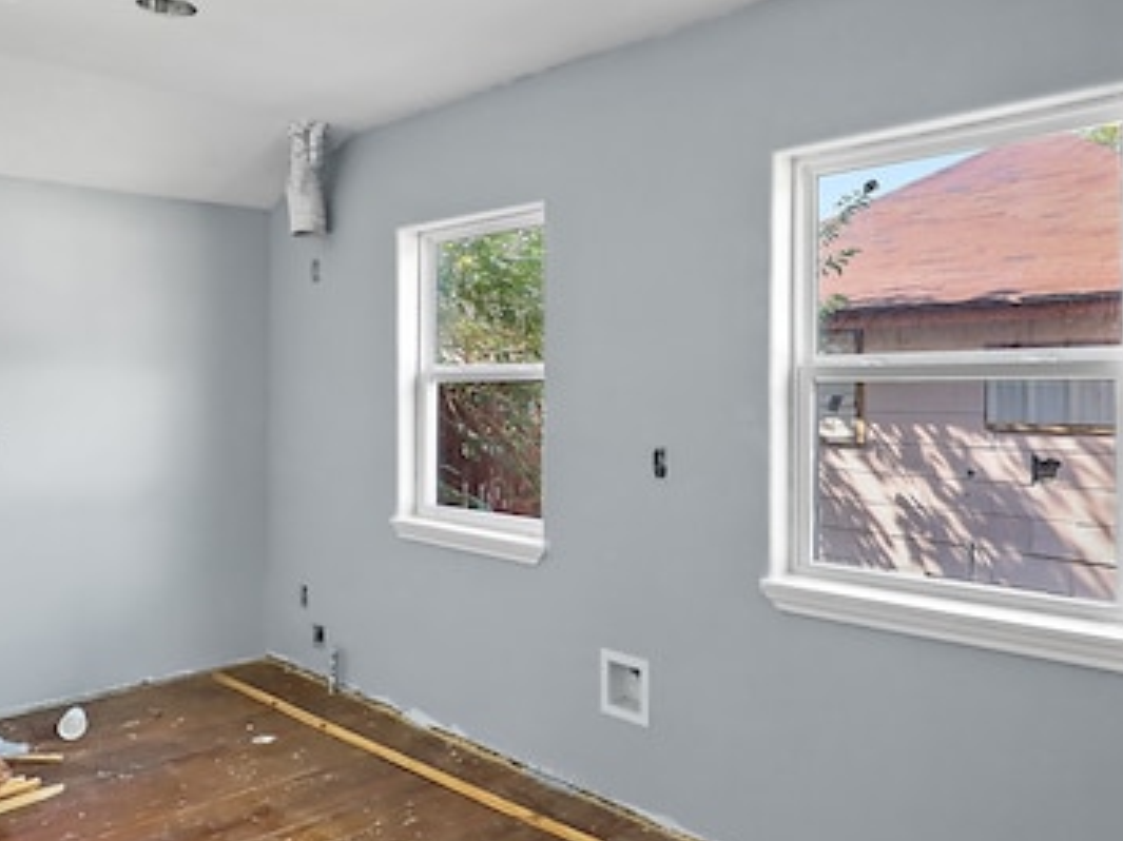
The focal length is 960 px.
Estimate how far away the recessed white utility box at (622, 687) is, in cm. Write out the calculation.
Edge pixels: (625, 653), (625, 721)
Physical size ~ 22.5 cm
Size in pixels = 721 - 653 = 68 px
Depth = focal length * physical size / size in pixels = 960 * 22.5 / 68 = 317.6 cm
